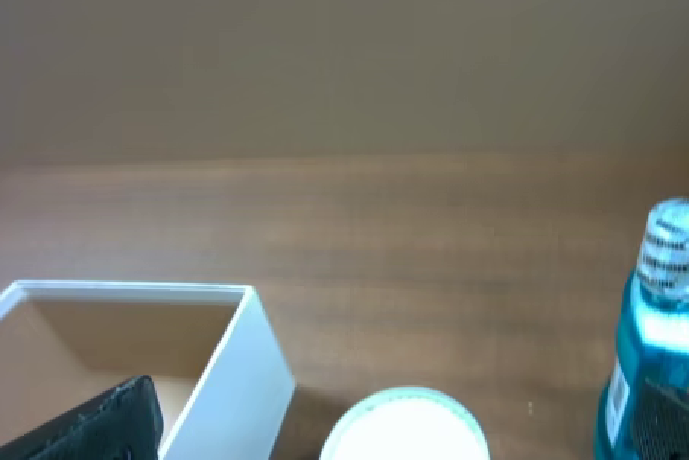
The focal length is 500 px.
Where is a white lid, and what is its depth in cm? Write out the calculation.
Pixel: (405, 450)
Edge pixels: (327, 441), (484, 441)
Span in pixels = 484 - 327 = 157 px
True span ~ 7.5 cm
Distance from the camera = focal length * true span / span in pixels = 500 * 7.5 / 157 = 23.9 cm
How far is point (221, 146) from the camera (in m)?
0.671
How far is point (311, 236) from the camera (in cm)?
51.5
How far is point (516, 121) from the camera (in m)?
0.579
